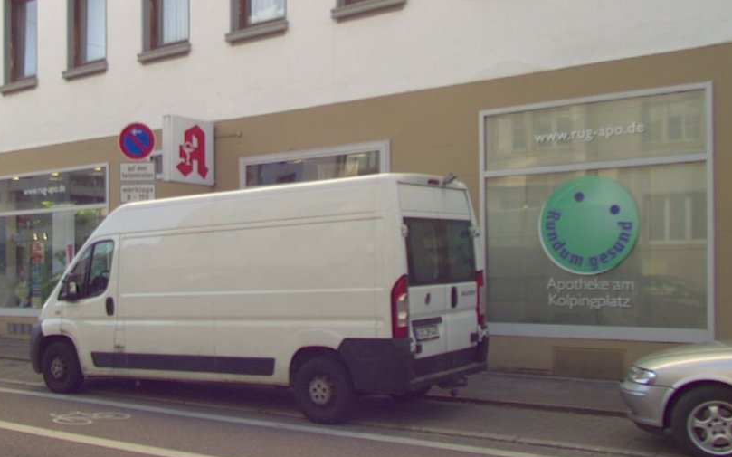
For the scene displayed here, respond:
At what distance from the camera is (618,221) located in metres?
11.9

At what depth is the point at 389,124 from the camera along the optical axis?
1354cm

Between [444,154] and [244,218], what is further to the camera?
[444,154]

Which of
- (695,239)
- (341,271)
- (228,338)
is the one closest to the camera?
(341,271)

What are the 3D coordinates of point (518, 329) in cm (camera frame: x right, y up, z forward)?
(195, -131, 1248)

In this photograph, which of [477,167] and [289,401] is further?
[477,167]

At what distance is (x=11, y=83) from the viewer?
18449mm

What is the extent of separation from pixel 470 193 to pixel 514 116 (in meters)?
2.62

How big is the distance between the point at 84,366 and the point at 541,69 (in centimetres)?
700

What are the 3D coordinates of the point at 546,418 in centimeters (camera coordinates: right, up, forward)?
(184, -193, 990)

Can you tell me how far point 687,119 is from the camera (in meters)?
11.6

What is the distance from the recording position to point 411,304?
8.88 meters

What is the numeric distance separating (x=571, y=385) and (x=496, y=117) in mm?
3589

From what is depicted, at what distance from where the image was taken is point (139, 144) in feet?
46.0

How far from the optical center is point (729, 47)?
11.4m

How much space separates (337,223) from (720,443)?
12.5ft

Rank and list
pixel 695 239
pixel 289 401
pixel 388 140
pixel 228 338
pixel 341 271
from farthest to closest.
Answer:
pixel 388 140, pixel 695 239, pixel 289 401, pixel 228 338, pixel 341 271

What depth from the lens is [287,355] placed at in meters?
9.43

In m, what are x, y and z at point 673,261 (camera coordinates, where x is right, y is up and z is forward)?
(3.57, -0.40, 11.62)

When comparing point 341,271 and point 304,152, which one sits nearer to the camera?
point 341,271

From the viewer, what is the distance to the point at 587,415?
9997 mm

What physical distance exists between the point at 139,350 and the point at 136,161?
6.50 metres

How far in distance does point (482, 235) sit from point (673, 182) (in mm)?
2692
